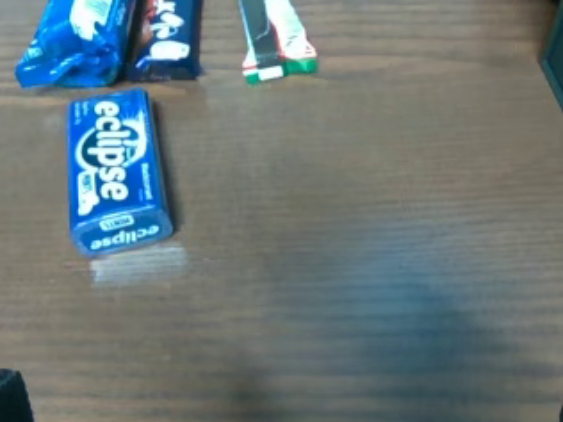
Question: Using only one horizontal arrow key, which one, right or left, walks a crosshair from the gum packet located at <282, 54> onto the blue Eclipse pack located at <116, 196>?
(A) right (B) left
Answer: (B)

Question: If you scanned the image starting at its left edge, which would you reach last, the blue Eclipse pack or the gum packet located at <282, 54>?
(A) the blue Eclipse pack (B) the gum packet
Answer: (B)

